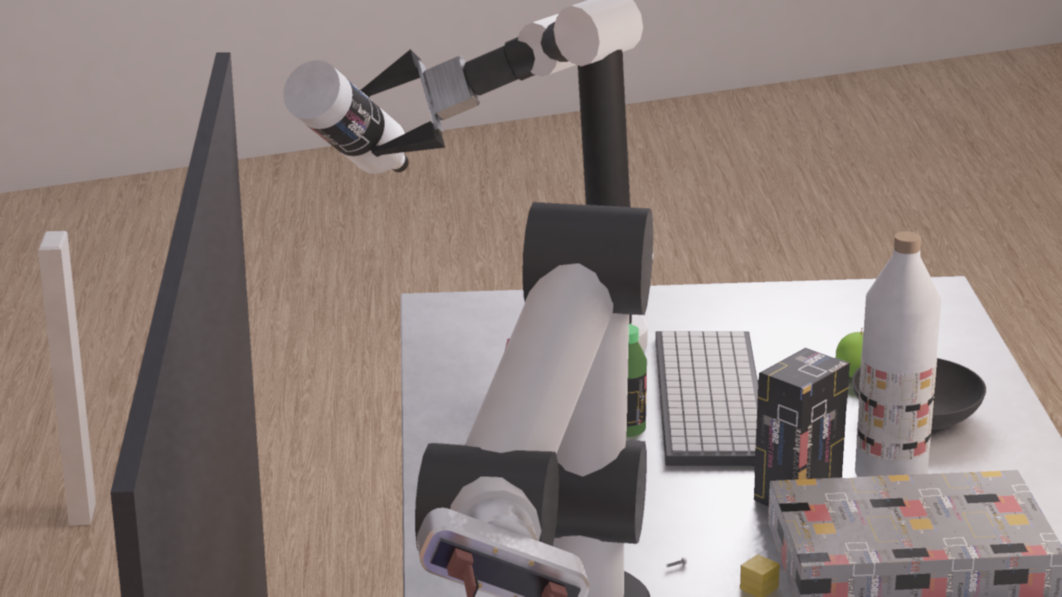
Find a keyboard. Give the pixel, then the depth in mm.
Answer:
[707,397], 2741 mm

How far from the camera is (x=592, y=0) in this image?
8.958 ft

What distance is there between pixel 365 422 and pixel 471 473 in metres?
2.174

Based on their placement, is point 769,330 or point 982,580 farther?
point 769,330

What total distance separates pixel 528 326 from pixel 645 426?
66.1cm

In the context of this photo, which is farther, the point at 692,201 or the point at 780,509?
the point at 692,201

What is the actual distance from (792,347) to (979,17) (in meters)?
3.430

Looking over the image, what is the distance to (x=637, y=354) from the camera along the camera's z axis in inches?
104.18

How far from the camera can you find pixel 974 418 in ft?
8.928

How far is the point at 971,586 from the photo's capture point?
232.0 cm

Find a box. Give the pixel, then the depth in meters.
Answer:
(800, 420), 2.443 meters

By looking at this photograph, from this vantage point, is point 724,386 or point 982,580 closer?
point 982,580

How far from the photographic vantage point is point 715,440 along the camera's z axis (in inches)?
103.78

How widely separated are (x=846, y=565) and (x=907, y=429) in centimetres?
28.3

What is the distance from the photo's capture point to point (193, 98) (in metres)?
5.307

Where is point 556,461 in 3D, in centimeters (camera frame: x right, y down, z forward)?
(2.4, 15.4, 201.7)

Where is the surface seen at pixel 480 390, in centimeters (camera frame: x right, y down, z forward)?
(-6.6, 12.0, 280.2)

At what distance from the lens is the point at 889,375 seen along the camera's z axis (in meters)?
2.497

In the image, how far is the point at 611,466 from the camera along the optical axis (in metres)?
2.179
